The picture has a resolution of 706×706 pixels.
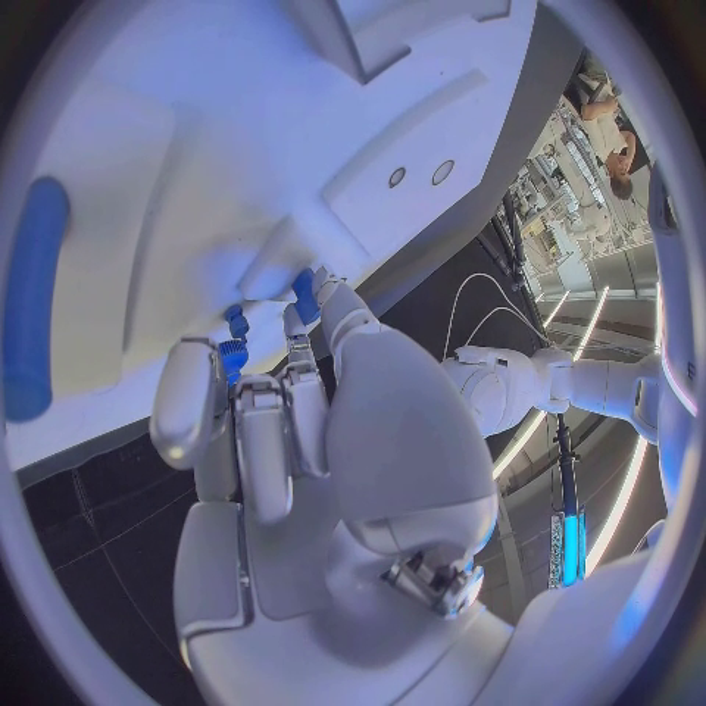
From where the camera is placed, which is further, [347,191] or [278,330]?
[278,330]

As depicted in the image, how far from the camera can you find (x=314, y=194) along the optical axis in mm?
90

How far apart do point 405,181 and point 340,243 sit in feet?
0.192

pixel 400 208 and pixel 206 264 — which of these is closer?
pixel 206 264

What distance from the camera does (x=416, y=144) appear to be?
8.2 cm

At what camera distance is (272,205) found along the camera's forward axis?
80 millimetres

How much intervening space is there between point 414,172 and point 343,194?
5.3 cm

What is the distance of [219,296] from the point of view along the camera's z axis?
0.345ft

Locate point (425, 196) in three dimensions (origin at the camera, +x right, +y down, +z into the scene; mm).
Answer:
(65, -103, 137)

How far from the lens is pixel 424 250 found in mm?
306

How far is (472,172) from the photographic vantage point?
0.143 m

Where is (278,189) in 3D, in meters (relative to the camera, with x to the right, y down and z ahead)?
(-0.031, -0.059, 0.074)

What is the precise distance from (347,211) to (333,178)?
2.0cm

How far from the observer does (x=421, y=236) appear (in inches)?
9.30

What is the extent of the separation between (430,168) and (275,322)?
0.573 feet

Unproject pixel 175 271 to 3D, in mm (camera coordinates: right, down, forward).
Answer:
(-79, -30, 67)

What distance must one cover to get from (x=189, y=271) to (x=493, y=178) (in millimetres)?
352

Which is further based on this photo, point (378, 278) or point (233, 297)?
point (378, 278)

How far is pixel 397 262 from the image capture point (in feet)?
0.909

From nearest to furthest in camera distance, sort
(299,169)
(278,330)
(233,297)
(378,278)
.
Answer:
(299,169) < (233,297) < (278,330) < (378,278)

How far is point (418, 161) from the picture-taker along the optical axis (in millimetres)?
94

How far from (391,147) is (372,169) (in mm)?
14

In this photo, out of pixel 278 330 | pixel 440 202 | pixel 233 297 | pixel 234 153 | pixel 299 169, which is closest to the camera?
pixel 234 153
